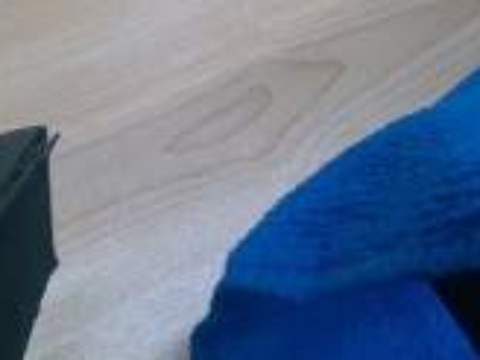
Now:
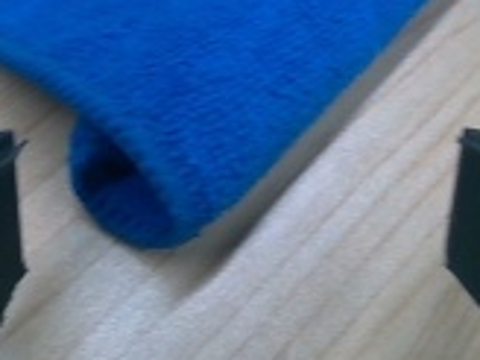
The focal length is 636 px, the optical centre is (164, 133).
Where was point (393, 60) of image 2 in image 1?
out of view
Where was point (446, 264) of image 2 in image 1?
out of view
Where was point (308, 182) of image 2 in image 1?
out of view
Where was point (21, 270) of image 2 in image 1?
on the gripper
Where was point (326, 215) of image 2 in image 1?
out of view
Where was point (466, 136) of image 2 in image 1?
out of view
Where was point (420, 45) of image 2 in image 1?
out of view
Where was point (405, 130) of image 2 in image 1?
out of view
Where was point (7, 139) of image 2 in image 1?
on the gripper
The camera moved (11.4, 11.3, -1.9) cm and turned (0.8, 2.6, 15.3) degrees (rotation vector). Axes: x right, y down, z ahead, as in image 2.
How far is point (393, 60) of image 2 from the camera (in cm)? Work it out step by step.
Match in image 1: out of view, so can't triangulate
Depth by eye ≈ 14.4 cm
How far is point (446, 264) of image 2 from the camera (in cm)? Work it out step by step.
Match in image 1: out of view, so can't triangulate
Depth by eye ≈ 12.0 cm
